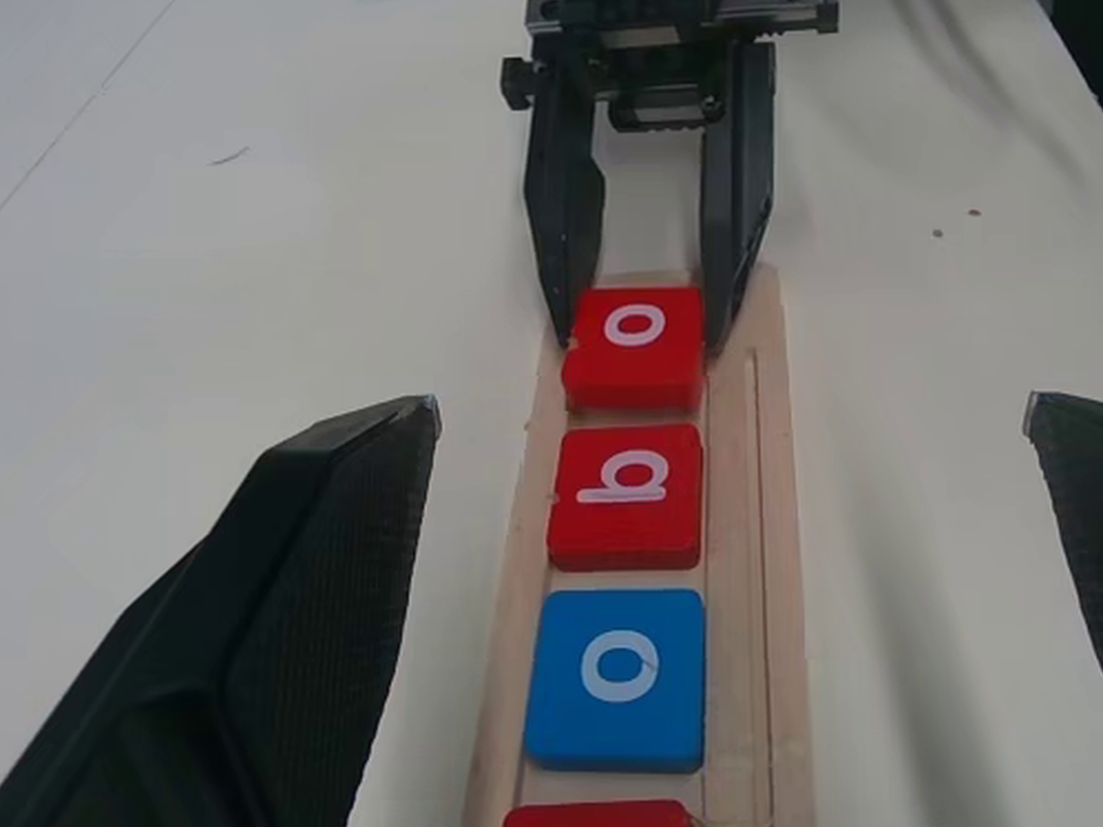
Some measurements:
the red block at (626, 511) depth from viewpoint:
18.5cm
the red block at (626, 511) span across:
3.2cm
